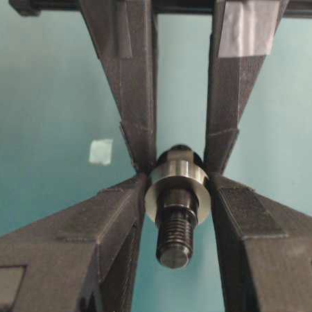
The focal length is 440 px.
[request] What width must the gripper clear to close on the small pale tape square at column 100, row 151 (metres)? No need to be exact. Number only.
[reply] 0.01
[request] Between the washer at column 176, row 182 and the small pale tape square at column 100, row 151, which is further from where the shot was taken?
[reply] small pale tape square
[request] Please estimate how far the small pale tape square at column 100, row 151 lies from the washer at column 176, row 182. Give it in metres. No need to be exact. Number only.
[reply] 0.07
